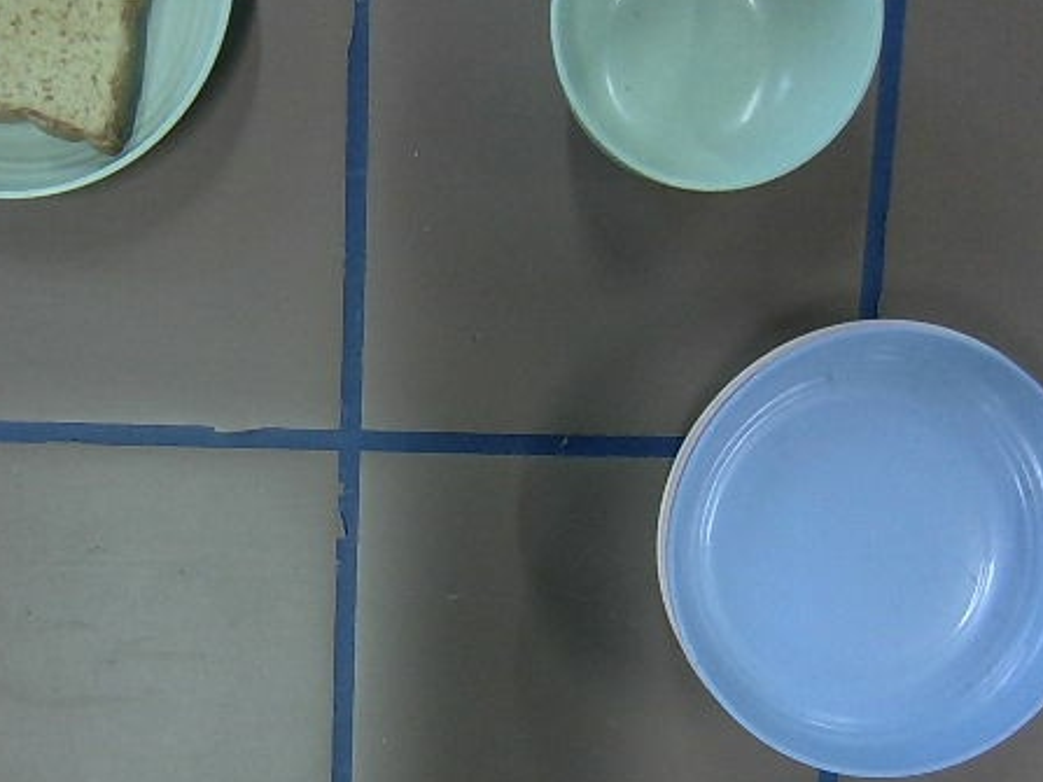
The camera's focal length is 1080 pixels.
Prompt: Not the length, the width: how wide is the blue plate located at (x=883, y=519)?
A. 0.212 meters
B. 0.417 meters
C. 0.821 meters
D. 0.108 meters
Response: A. 0.212 meters

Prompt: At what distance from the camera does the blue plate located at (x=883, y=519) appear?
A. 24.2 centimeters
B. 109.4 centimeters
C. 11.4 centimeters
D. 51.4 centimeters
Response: D. 51.4 centimeters

